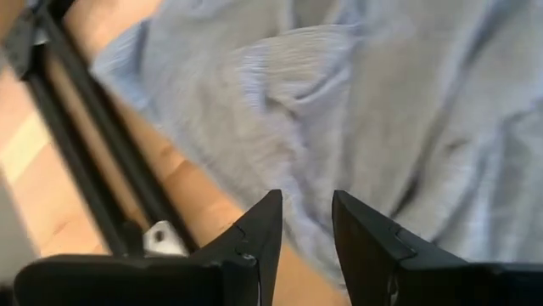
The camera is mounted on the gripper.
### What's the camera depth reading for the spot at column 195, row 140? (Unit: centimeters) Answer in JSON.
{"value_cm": 23.9}

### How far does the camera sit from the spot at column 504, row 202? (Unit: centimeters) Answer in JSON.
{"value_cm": 15.3}

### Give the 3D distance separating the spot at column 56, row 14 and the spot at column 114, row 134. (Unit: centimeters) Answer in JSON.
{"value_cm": 17.4}

